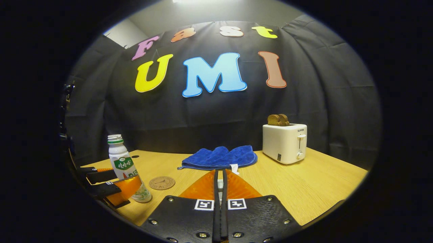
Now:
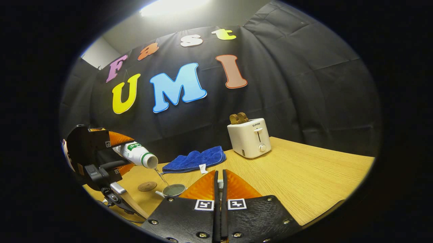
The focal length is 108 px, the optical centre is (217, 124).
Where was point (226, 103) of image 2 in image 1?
[263, 102]
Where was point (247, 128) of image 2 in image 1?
[292, 132]
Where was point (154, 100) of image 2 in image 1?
[185, 83]
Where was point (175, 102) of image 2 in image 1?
[210, 89]
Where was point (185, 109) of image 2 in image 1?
[220, 99]
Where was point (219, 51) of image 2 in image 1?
[261, 47]
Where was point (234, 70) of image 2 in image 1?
[275, 69]
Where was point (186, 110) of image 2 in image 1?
[220, 100]
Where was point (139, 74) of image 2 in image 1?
[172, 55]
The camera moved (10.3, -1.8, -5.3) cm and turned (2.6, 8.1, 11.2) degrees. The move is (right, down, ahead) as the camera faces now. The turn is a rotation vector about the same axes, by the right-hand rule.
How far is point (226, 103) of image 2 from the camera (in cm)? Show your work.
In image 1: (263, 102)
Lens distortion: too large to triangulate
Depth ~ 67.4 cm
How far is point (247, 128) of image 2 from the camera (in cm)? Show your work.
In image 1: (292, 132)
Lens distortion: too large to triangulate
Depth ~ 39.3 cm
